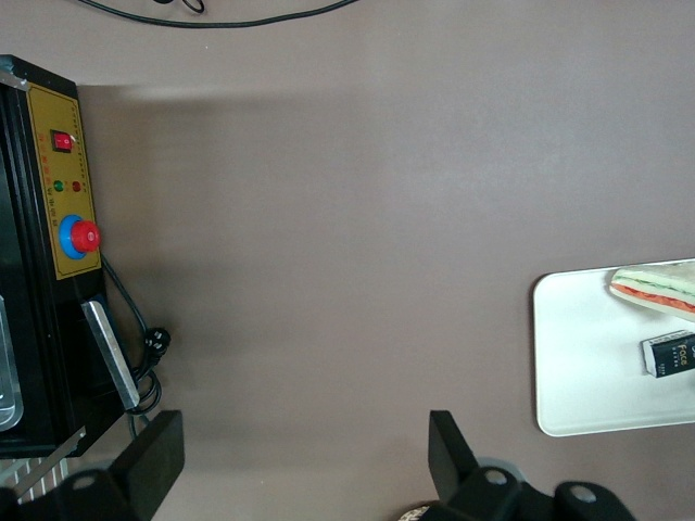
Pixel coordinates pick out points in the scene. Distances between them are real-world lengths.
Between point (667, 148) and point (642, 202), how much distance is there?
0.082m

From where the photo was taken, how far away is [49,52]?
0.538 m

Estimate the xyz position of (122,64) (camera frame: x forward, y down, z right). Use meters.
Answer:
(0.545, -0.263, -0.298)

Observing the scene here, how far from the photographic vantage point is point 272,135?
0.569 m

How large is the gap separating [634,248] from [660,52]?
268mm

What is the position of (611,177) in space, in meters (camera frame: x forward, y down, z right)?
(0.594, -0.126, 0.371)

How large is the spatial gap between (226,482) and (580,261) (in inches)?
24.58

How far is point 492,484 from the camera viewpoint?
9.2cm

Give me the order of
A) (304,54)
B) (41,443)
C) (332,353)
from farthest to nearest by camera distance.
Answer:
(332,353) > (304,54) > (41,443)

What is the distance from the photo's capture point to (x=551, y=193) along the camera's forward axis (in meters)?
0.593

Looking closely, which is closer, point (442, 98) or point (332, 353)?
point (442, 98)

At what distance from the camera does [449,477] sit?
4.36 inches

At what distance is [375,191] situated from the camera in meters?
0.584

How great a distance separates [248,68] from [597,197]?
20.31 inches

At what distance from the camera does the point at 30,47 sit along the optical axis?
1.764ft

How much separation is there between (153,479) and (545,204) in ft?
1.971

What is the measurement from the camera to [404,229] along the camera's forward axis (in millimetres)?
594

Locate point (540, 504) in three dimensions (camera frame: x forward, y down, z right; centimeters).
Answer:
(9.3, 5.3, 4.2)

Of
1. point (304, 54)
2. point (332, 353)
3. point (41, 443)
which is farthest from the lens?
point (332, 353)

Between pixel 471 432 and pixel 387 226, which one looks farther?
pixel 471 432

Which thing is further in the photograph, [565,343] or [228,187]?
[565,343]

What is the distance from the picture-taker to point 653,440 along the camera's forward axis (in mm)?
657

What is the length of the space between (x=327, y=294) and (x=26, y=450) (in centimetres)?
38.8
